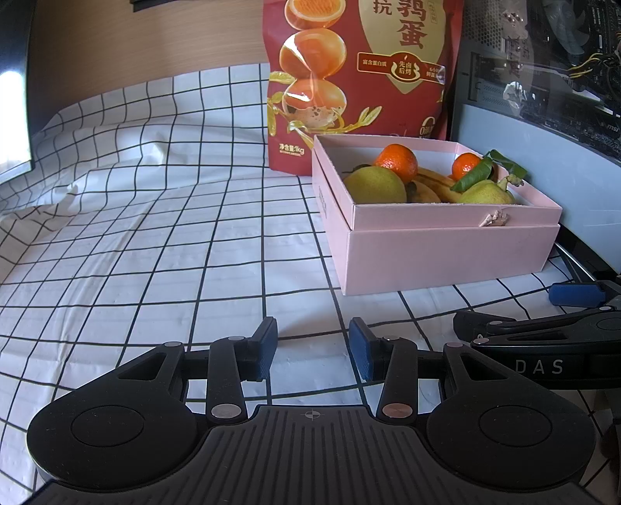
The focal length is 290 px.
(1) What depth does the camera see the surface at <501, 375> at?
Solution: 0.067 m
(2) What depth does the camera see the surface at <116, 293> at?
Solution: 0.194 m
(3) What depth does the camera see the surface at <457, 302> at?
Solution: 0.188 m
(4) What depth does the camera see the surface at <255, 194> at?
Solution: 0.338 m
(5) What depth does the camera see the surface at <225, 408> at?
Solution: 0.062 m
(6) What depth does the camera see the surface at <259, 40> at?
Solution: 0.348 m
